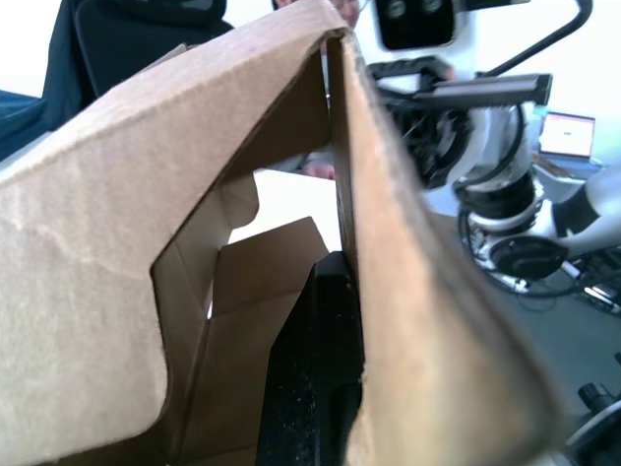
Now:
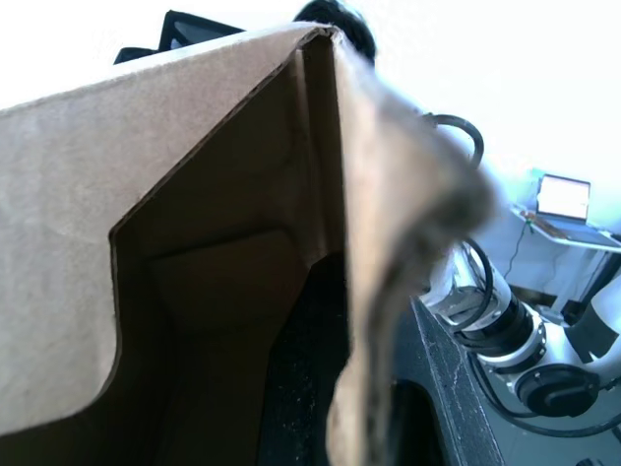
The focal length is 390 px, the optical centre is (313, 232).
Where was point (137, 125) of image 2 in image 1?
moved
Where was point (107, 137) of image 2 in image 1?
moved
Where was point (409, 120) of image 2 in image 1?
moved
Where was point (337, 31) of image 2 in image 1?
on the gripper
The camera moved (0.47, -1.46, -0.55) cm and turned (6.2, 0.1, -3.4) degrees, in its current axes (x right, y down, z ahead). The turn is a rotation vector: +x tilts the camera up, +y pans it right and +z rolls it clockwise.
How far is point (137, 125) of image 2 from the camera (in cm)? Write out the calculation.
Match in image 1: it moved, so can't triangulate
Depth by eye ≈ 5.5 cm
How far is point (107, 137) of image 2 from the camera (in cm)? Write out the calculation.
Match in image 1: it moved, so can't triangulate
Depth by eye ≈ 5.5 cm
